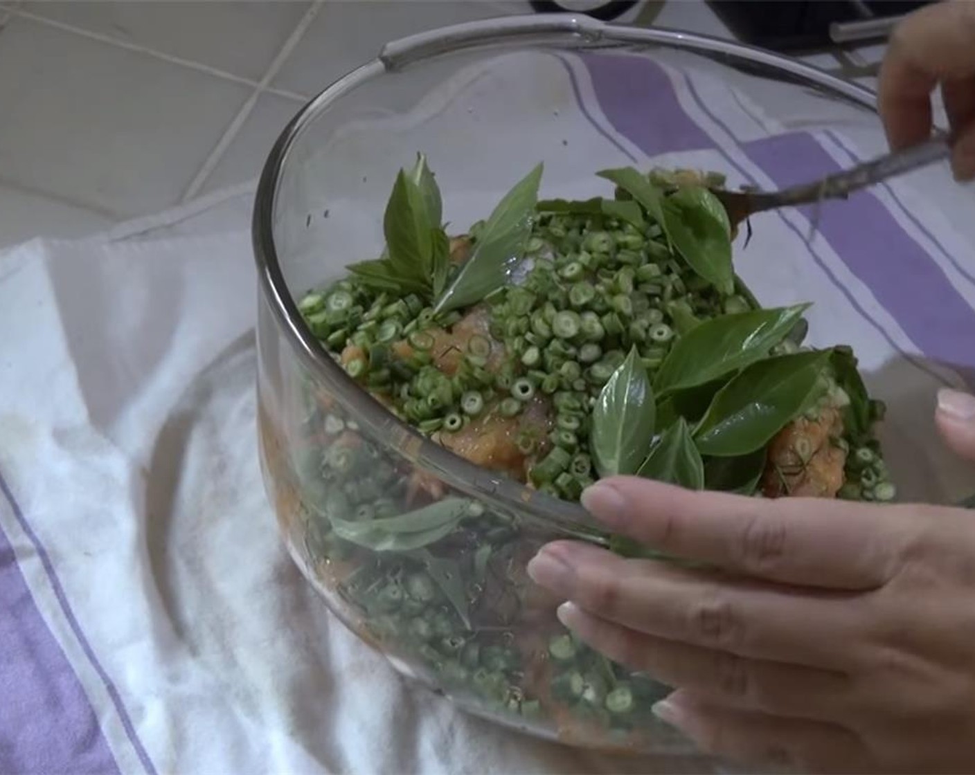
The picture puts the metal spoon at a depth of 81.0 cm.
